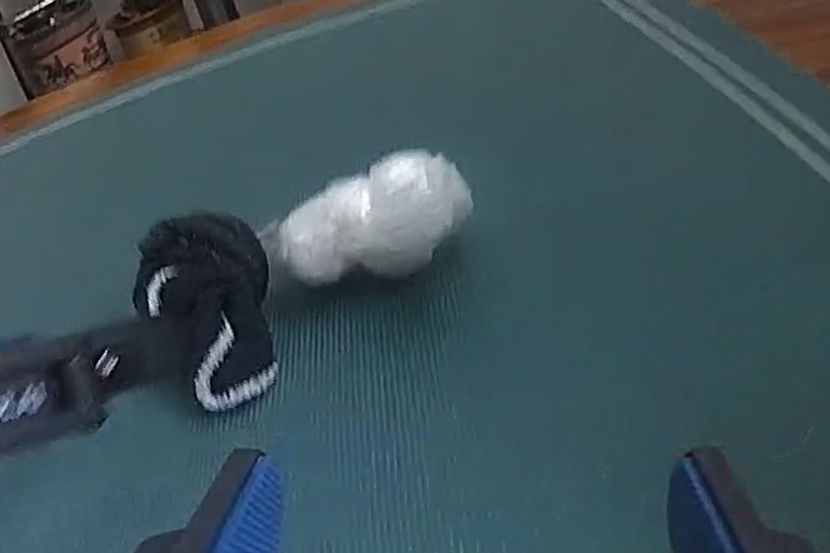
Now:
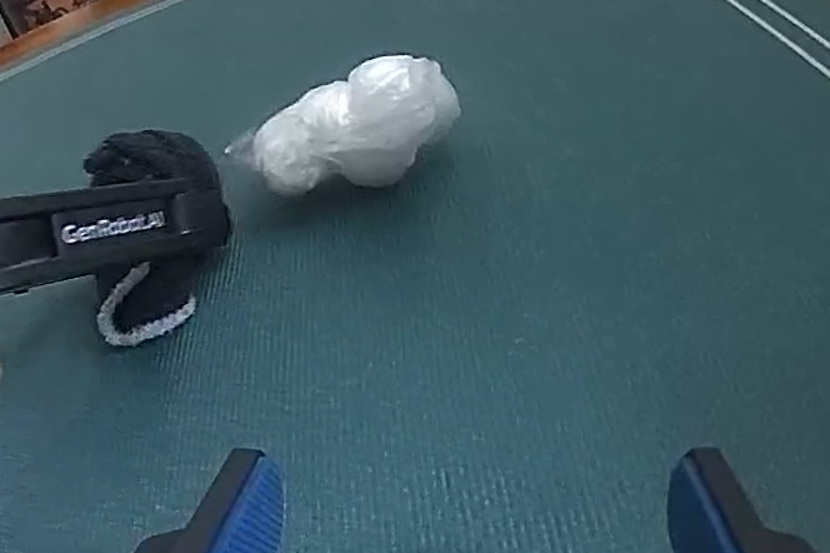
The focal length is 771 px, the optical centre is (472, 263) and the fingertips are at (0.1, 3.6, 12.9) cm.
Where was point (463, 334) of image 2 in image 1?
[475, 420]
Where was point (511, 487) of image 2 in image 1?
out of view
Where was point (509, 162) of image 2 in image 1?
[517, 251]
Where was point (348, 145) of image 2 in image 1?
[371, 243]
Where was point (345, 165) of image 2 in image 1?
[368, 261]
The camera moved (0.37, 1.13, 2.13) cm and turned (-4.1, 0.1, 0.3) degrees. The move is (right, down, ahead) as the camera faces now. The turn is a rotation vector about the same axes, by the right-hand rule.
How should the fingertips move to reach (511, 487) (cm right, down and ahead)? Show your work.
Same point in image 1: out of view, so can't triangulate
Depth ≈ 17.3 cm
Right of the camera ≈ 0.9 cm
Down from the camera ≈ 5.2 cm
From the fingertips = (right, down, depth) - fingertips = (0.9, 5.2, 17.3) - (0.1, 3.6, 12.9) = (0.8, 1.6, 4.4) cm
Would closing now pinch that exact spot? no
